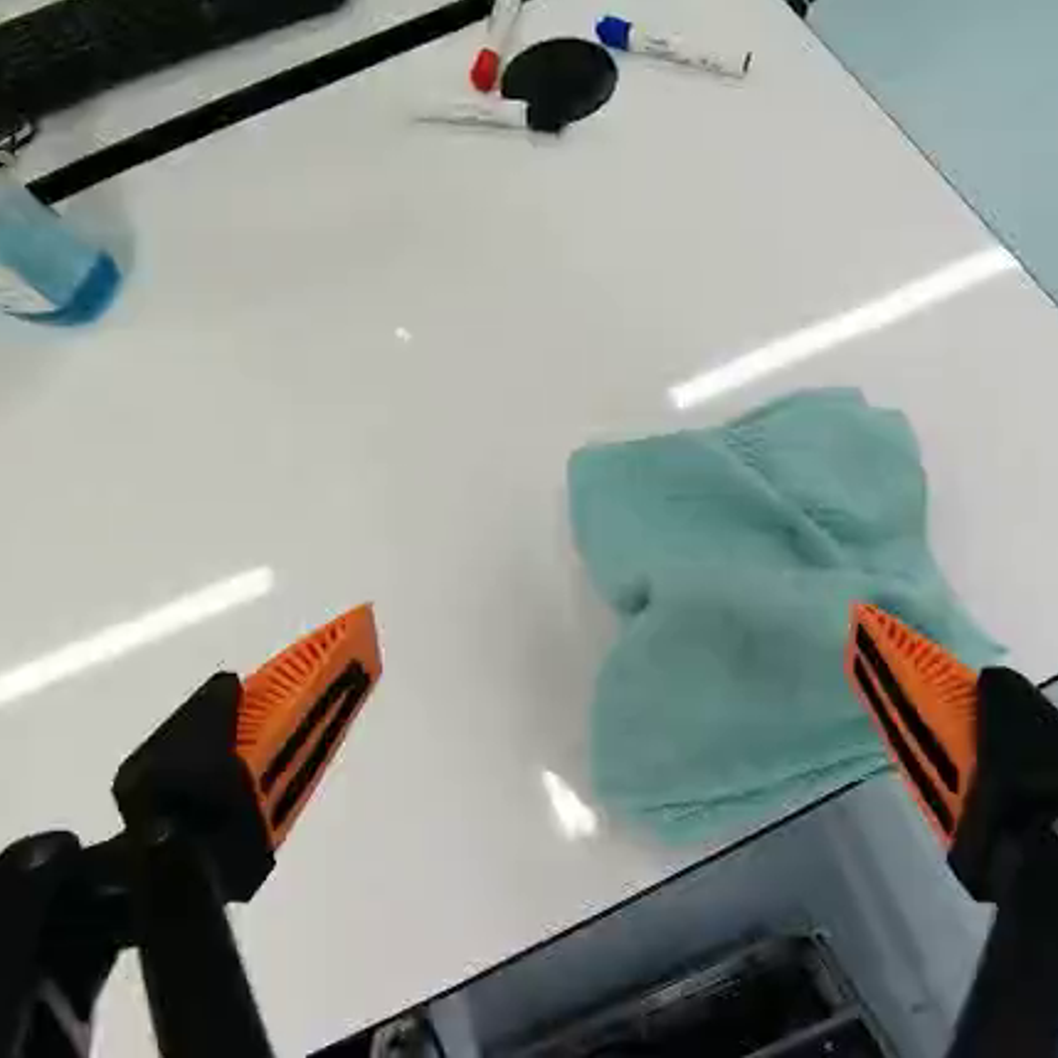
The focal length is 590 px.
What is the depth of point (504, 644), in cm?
31.5
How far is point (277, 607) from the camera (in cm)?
33.2
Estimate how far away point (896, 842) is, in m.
0.928
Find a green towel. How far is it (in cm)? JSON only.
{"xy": [755, 600], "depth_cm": 23.5}
